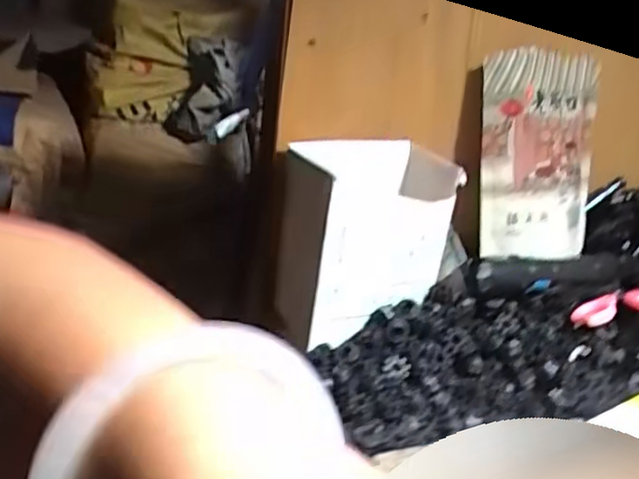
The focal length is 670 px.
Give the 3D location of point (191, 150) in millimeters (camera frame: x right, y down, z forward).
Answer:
(-197, -138, 1036)

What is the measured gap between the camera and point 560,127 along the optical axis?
61.1 cm

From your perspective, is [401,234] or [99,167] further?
[99,167]

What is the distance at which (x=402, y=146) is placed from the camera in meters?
0.599

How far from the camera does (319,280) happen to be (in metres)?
0.517

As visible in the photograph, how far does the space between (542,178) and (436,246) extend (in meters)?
0.126

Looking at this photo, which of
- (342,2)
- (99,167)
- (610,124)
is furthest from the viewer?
(99,167)

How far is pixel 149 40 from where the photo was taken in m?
0.996

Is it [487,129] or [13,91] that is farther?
[13,91]

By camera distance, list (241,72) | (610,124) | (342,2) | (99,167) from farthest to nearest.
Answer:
1. (99,167)
2. (610,124)
3. (241,72)
4. (342,2)

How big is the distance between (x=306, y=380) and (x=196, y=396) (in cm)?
2.7

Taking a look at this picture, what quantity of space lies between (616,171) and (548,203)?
0.174m

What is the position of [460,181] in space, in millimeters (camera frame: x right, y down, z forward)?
(114, -47, 546)

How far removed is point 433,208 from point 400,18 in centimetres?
16.1

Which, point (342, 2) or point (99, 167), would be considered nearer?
point (342, 2)

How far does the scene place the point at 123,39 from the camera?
97.8 centimetres

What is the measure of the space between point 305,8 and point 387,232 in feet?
0.600

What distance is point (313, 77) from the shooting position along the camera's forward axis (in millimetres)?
589

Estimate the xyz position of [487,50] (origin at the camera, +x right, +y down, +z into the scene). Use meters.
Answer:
(0.151, -0.170, 0.606)

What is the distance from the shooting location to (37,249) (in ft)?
0.710

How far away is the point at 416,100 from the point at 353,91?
7.3 cm

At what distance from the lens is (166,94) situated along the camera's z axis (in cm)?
106.9

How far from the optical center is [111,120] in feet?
3.392
